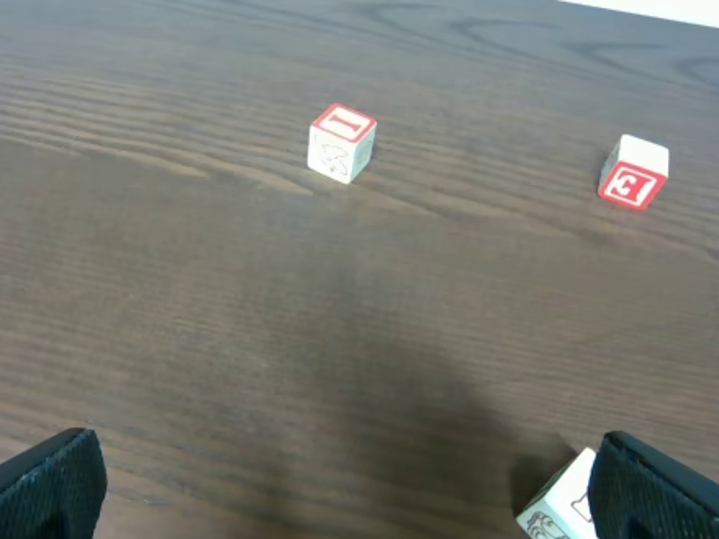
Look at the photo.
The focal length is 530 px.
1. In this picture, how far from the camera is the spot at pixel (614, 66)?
Approx. 46.2cm
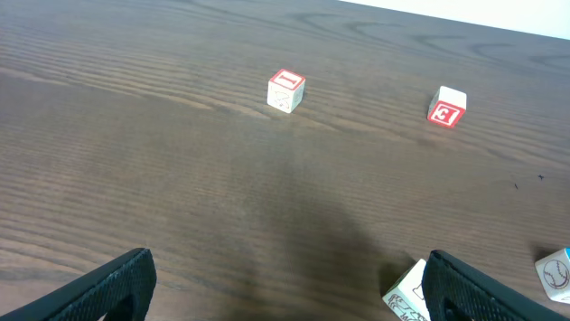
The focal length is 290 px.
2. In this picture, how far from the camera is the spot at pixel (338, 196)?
Approx. 25.7cm
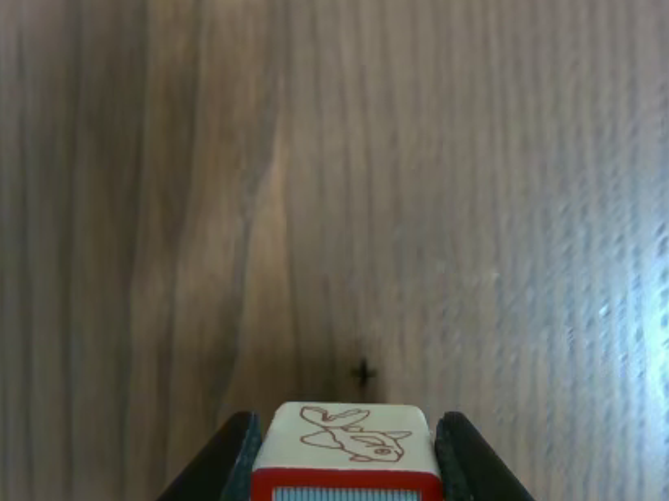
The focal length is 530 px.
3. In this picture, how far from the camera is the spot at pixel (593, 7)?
Approx. 10.9cm
